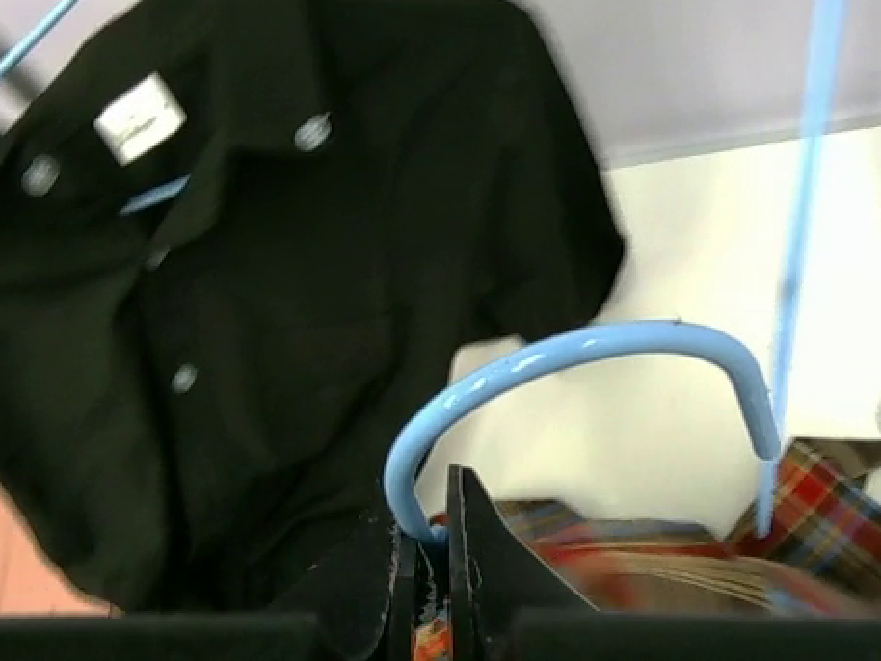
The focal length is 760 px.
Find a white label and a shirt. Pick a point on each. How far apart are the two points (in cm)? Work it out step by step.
White label: at (139, 120), depth ≈ 36.6 cm
Shirt: at (187, 376), depth ≈ 45.0 cm
Difference in the image plane ≈ 12.5 cm
Depth difference = 45.0 - 36.6 = 8.4 cm
Straight-line distance = sqrt(difference in the image plane^2 + depth difference^2) = sqrt(12.5^2 + 8.4^2) = 15.1 cm
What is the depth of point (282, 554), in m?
0.555
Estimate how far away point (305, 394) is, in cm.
49.1
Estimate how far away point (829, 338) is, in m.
0.613
